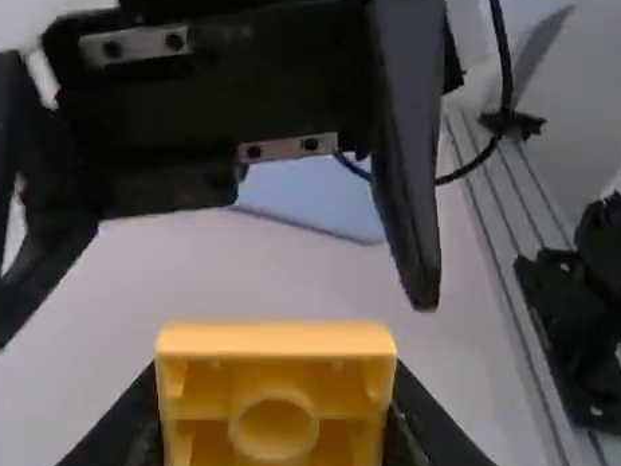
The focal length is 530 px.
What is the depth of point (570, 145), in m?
0.940
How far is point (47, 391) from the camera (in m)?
0.399
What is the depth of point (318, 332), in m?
0.070
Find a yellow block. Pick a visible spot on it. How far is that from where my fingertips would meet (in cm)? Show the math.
Where the fingertips would meet: pixel (274, 379), depth: about 9.5 cm
Yellow block: pixel (276, 400), depth: about 7.0 cm
Forward = object depth - fingertip depth = 7.0 - 9.5 = -2.5 cm
Right of the fingertips: about 0.0 cm
Down from the fingertips: about -0.6 cm
Total distance = sqrt(forward^2 + right^2 + down^2) = sqrt((-2.5)^2 + 0.0^2 + (-0.6)^2) = 2.6 cm
